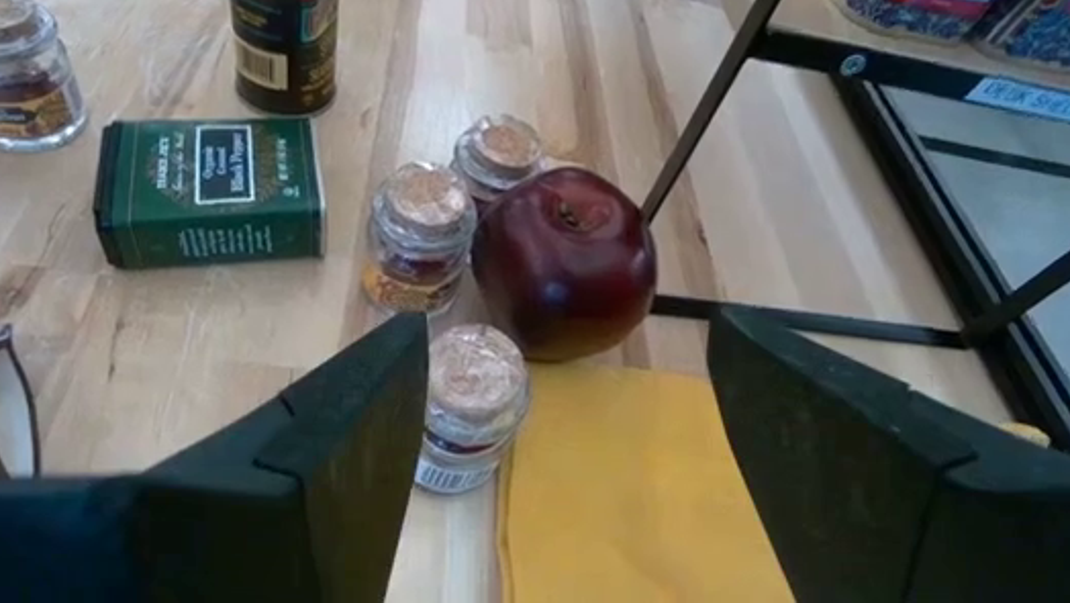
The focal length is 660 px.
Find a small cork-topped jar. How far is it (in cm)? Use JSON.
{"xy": [423, 213], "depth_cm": 23.5}
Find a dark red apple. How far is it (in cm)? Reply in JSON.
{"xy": [564, 262], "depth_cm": 22.4}
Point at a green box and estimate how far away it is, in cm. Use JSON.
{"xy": [207, 182], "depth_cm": 25.4}
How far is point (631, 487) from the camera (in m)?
0.241
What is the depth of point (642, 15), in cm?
47.6
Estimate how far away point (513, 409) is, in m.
0.202
